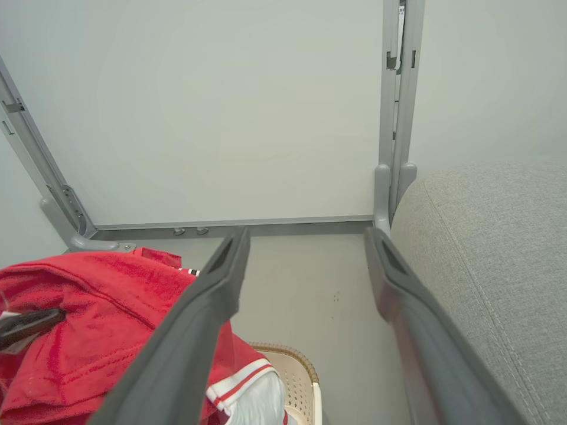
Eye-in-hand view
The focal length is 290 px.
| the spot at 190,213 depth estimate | 92.6 cm. |
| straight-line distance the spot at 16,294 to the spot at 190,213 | 76.6 cm. |
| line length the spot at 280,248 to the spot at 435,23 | 67.7 cm. |
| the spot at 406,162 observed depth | 74.0 cm. |
